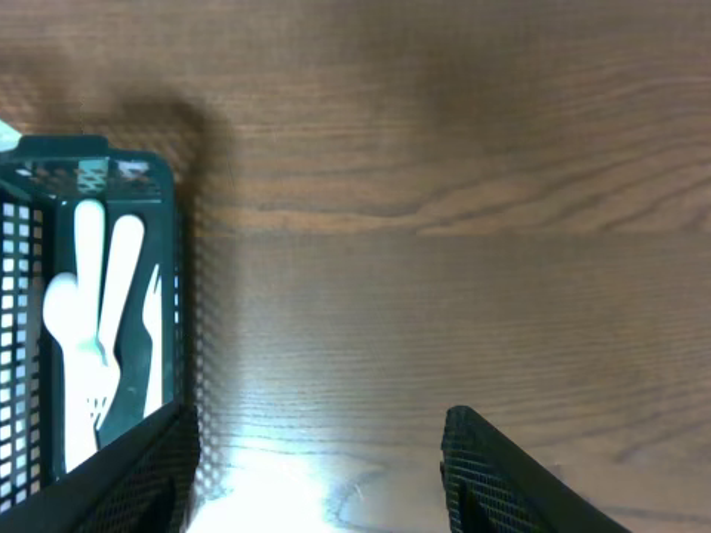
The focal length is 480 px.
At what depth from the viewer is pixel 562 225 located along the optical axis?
1.279ft

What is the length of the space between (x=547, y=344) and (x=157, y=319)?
0.981ft

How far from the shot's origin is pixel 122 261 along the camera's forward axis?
34.4 cm

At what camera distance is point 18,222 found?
0.311 m

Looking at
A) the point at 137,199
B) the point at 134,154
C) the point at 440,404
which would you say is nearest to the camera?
the point at 134,154

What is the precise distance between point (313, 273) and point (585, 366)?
224 millimetres

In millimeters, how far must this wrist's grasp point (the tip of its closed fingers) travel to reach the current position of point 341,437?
292

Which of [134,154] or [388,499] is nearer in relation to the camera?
[134,154]

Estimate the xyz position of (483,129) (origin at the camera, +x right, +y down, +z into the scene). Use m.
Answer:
(0.100, -0.108, 0.387)

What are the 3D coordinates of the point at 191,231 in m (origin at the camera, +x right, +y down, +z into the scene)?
(-0.127, -0.027, 0.364)

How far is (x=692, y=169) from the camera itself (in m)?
0.401

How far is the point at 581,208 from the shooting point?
392mm

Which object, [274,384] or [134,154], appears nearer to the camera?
[134,154]

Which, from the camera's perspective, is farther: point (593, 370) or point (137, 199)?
point (593, 370)

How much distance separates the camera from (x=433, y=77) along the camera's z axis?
38.5 centimetres

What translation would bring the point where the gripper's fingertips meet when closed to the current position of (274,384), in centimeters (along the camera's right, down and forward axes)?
(-5.5, 5.6, 27.2)

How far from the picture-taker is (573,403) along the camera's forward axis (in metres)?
0.386

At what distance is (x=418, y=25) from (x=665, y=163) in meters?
0.225

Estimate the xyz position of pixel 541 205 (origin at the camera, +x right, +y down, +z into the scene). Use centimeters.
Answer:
(14.5, -4.8, 38.9)

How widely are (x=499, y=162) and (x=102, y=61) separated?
323 millimetres

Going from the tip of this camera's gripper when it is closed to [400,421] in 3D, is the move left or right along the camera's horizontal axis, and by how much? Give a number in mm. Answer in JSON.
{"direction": "right", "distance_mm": 42}

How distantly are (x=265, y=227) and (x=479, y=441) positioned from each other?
1.006 feet

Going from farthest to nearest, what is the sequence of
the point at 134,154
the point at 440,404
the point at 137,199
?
the point at 440,404, the point at 137,199, the point at 134,154

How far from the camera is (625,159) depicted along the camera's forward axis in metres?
0.396

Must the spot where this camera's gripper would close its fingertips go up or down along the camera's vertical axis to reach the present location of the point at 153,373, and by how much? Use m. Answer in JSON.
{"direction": "down", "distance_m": 0.046}

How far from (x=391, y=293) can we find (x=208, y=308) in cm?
14.2

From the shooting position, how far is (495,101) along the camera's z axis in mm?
389
